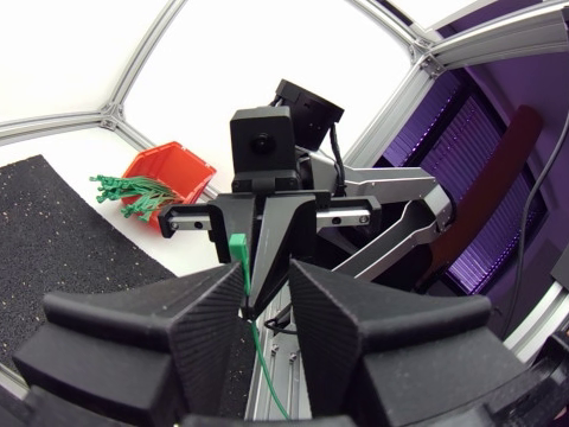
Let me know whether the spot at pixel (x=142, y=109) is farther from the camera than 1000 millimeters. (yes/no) no
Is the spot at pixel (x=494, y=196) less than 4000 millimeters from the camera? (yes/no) yes
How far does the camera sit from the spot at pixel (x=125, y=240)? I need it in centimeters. 42.9 centimeters
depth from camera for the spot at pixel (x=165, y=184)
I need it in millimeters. 661 millimeters
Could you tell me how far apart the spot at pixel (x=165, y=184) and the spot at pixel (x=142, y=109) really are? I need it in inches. 11.4 inches
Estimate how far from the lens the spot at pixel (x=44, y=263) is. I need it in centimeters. 26.4 centimeters
